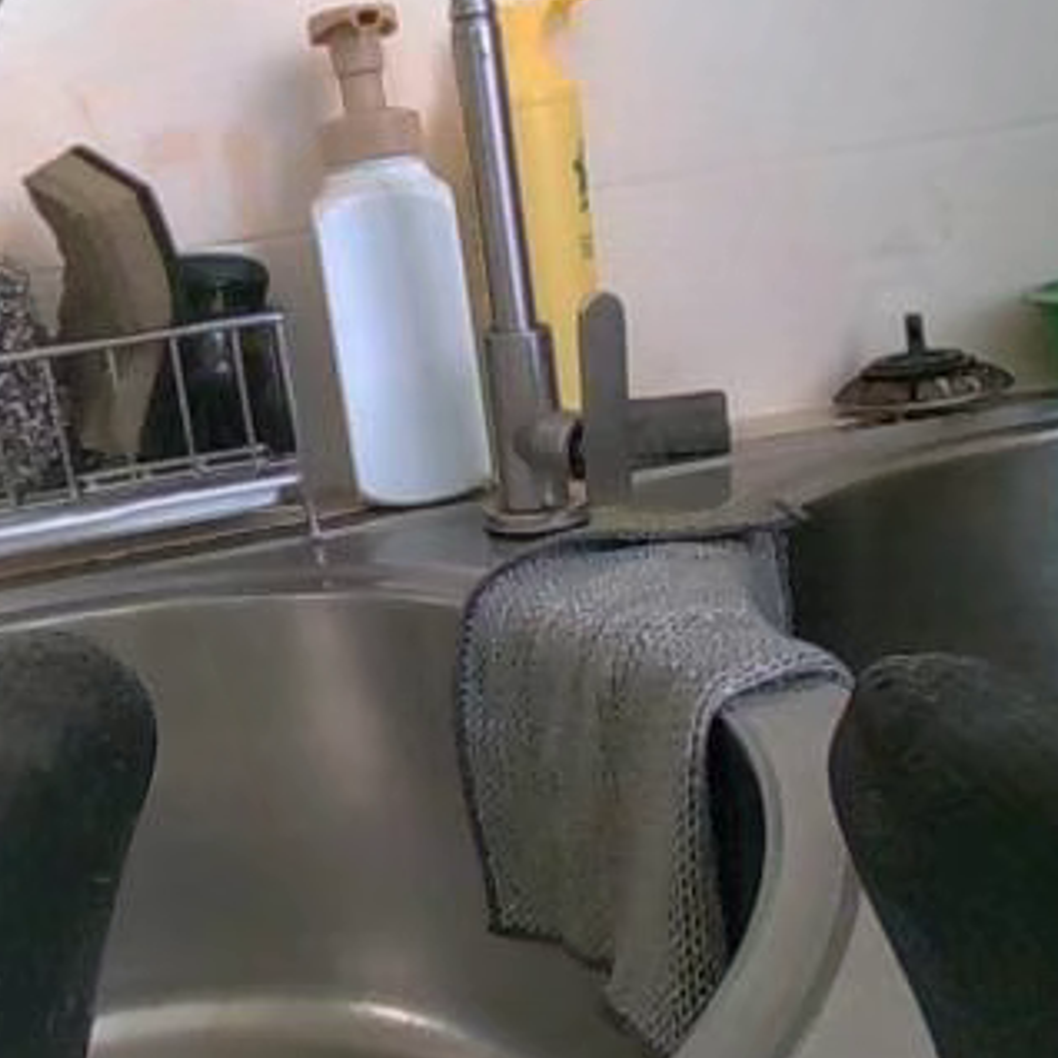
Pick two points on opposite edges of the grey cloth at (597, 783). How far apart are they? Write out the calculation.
Physical span ≈ 14.8 cm
Edge pixels: (534, 937), (710, 513)
Span in pixels = √((710 - 534)² + (937 - 513)²) = 459 px
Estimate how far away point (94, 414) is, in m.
0.502
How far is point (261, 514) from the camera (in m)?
0.535
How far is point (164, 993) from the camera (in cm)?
47.6
